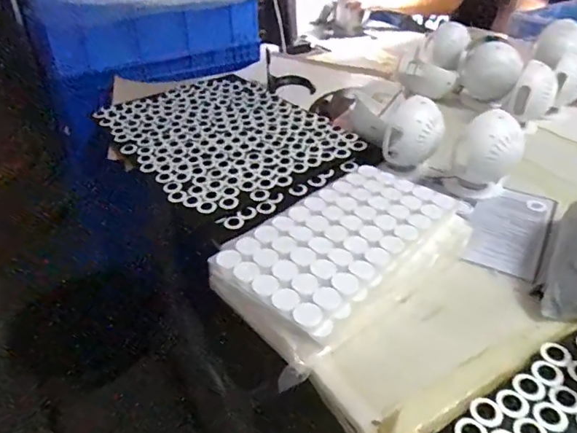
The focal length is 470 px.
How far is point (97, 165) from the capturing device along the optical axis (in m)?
0.787

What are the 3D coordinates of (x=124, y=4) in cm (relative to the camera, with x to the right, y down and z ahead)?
(-33.0, -42.7, 93.9)

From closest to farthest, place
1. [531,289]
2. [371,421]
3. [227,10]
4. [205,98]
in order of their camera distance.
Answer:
1. [371,421]
2. [531,289]
3. [205,98]
4. [227,10]

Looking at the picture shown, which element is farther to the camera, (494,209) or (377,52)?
(377,52)

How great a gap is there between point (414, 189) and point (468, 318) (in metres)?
0.192

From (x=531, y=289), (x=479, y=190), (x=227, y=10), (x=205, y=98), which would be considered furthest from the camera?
(x=227, y=10)

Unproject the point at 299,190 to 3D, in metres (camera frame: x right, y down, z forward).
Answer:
(0.018, -0.041, 0.741)

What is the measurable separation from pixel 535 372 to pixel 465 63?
0.746m

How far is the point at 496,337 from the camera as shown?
0.533 metres

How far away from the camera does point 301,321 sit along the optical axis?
480mm

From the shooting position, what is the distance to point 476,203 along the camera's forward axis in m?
0.740

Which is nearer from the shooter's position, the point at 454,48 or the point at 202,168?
the point at 202,168

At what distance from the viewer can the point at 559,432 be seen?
434 mm

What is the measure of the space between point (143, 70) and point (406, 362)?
0.873 metres

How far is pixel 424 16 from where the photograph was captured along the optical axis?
1.664 metres

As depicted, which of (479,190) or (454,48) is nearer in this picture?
(479,190)

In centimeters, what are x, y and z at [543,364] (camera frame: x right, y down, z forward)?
(26.1, 15.2, 48.8)

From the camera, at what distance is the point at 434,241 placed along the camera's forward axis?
597 millimetres

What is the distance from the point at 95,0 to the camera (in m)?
0.879

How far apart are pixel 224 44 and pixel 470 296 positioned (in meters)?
0.863

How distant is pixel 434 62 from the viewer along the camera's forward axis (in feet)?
3.574

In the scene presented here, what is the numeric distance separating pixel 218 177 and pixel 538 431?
0.540 metres

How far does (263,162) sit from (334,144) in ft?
0.435
